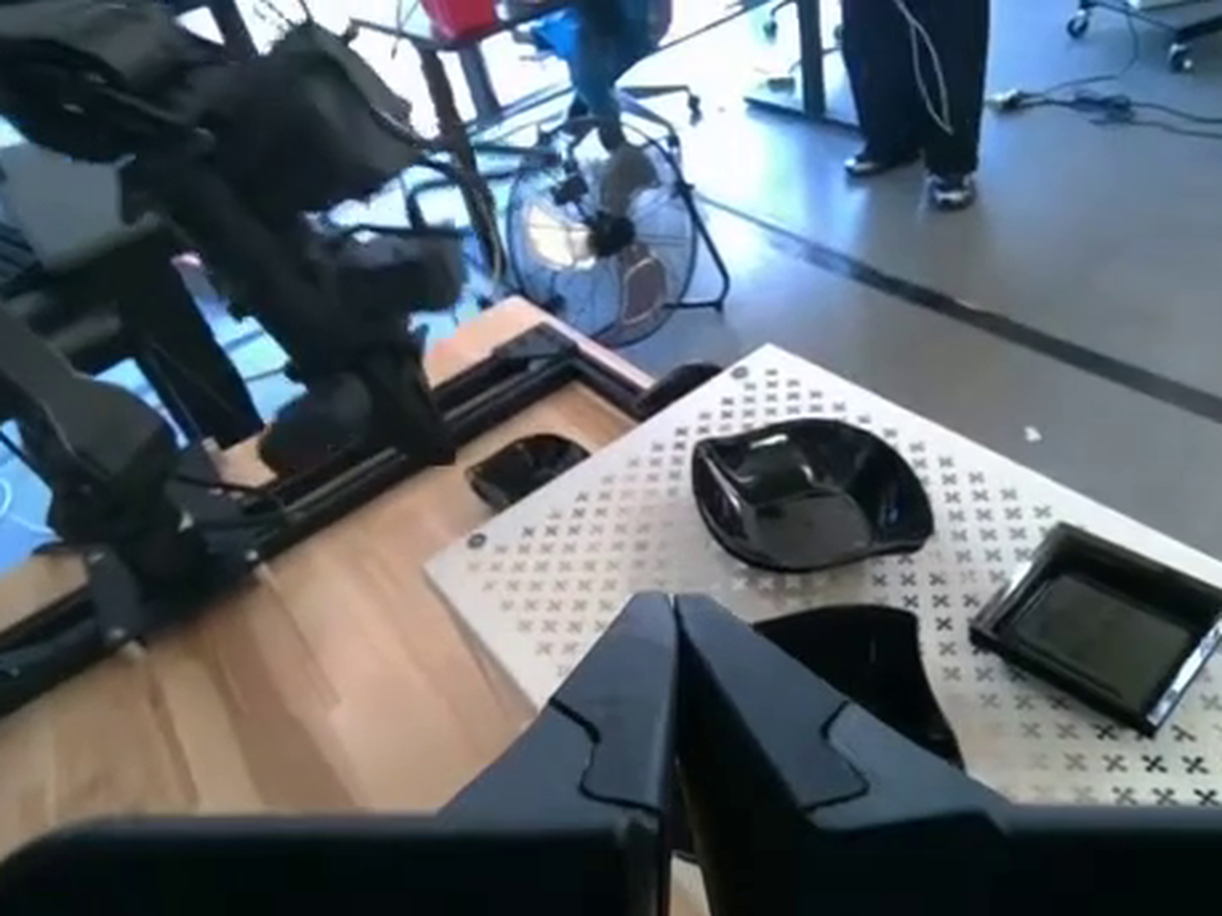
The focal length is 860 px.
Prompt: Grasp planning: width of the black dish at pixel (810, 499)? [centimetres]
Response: Approximately 8.8 cm

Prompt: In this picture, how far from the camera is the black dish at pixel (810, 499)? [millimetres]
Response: Approximately 370 mm

